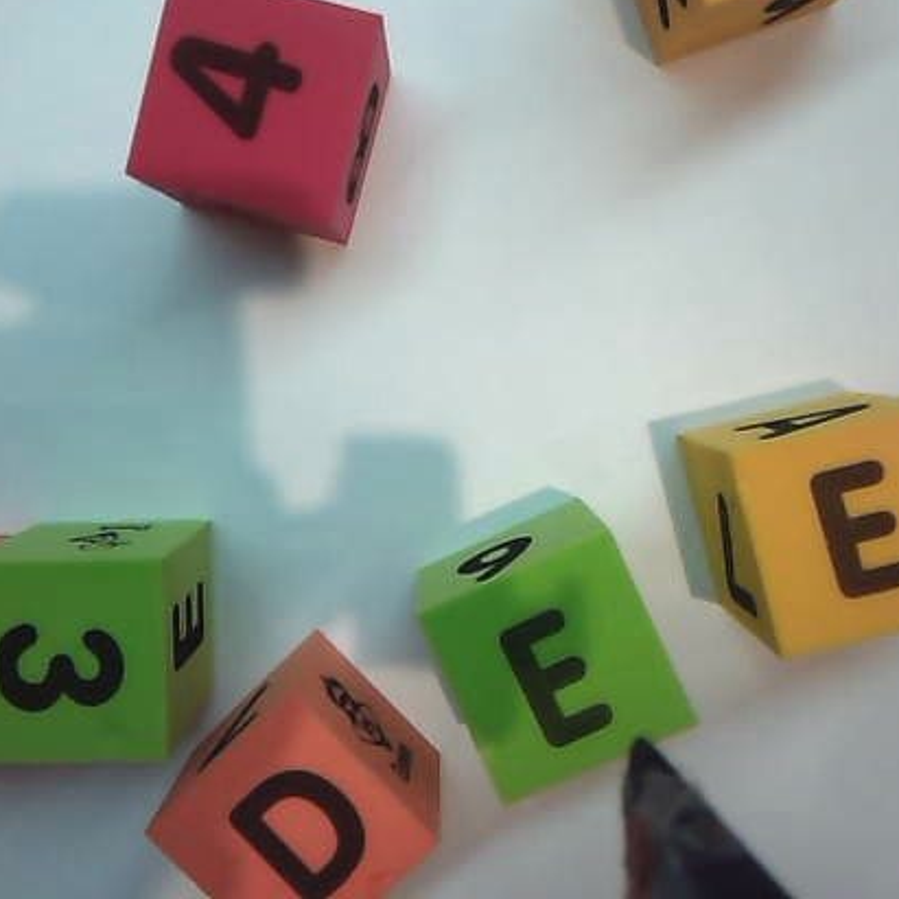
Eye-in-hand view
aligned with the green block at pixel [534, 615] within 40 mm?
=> Nope
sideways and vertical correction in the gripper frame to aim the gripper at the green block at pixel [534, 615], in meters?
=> 0.042 m to the right and 0.084 m down
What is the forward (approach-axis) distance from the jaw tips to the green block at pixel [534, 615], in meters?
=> About 0.114 m
